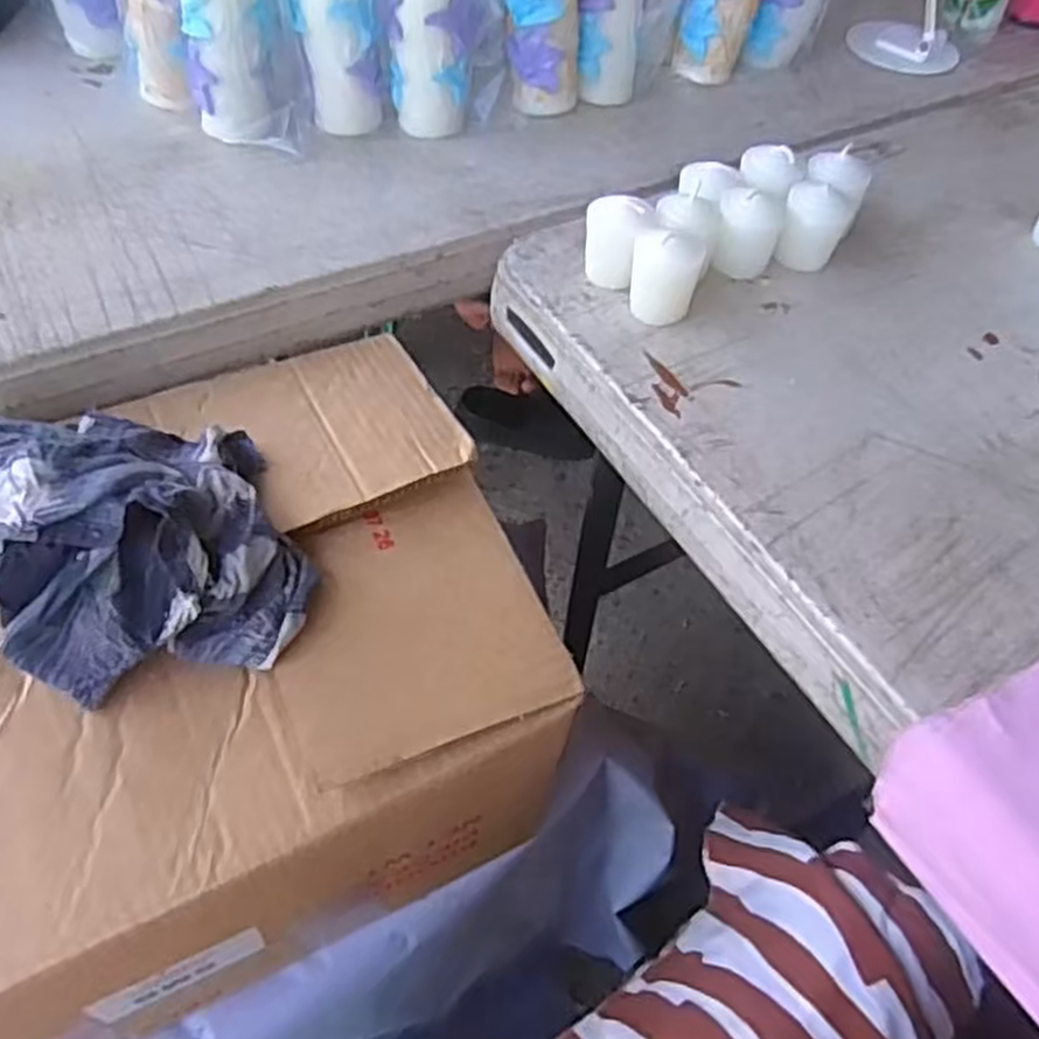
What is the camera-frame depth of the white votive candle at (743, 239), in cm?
52.4
